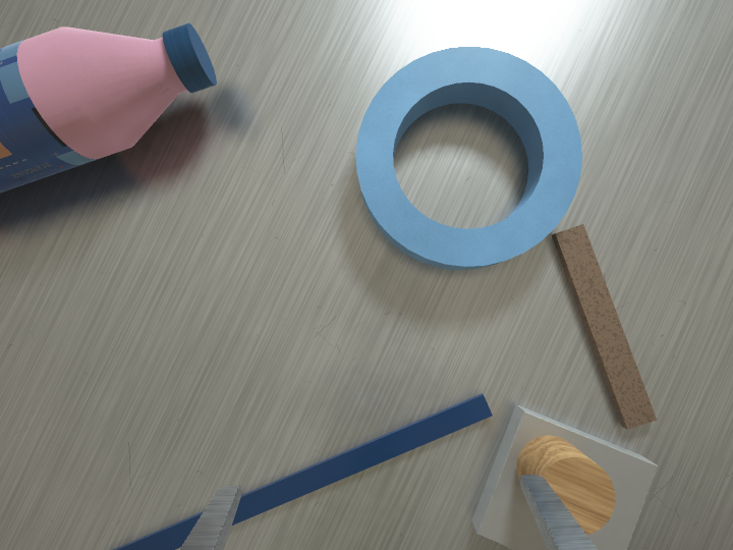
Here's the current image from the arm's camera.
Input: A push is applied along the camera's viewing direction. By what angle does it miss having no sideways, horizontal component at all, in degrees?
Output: 4
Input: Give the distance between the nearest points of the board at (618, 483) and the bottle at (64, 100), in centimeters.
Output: 23.3
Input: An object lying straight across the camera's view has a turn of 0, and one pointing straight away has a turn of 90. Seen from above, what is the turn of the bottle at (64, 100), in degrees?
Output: 18
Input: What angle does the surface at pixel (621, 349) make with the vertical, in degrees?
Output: 90
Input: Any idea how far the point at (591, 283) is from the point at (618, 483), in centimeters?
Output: 10.1
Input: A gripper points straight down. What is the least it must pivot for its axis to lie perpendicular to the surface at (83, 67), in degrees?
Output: 27
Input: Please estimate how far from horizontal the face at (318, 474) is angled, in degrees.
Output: 0
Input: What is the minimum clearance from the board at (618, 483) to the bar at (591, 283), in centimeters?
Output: 1.0
